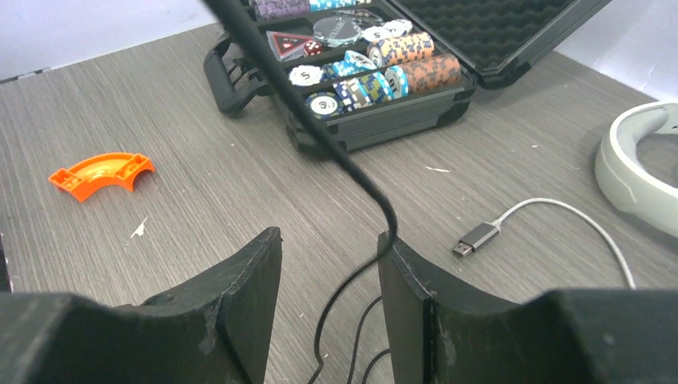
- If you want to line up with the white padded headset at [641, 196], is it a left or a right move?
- Right.
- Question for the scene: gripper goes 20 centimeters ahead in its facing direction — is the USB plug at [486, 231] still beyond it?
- No.
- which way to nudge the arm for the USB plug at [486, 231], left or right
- Right.
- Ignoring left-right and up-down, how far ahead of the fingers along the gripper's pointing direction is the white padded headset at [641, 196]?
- About 4.2 inches.
